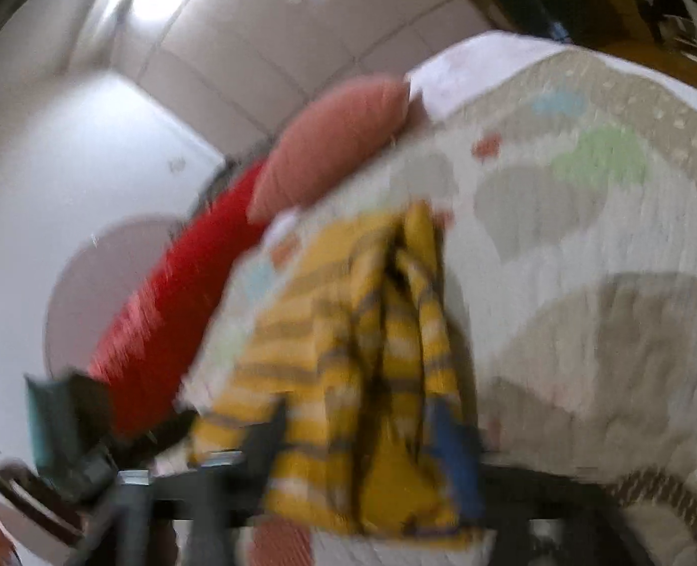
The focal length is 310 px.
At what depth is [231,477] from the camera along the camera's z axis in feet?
0.217

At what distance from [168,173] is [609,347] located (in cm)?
236.4

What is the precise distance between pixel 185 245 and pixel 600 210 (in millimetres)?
828

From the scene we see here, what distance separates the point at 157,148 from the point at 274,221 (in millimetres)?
1694

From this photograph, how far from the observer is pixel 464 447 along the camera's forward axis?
0.077 meters

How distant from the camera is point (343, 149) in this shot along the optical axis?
52.0cm

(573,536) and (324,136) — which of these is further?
(324,136)

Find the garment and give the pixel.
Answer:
[366,374]

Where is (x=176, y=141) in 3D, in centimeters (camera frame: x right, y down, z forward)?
(-135.1, -115.7, 197.4)

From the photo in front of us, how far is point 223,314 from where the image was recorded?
2.087 feet

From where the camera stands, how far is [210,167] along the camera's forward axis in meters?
2.142

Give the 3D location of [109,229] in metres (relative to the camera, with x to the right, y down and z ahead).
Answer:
(-1.342, -0.344, 1.330)

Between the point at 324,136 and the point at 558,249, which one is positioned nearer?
the point at 558,249

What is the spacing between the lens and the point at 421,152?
40.2 cm

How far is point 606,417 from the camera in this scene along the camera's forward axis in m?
0.088

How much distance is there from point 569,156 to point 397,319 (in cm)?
20.2

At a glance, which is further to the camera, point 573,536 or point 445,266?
point 445,266

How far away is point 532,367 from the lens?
0.133 metres
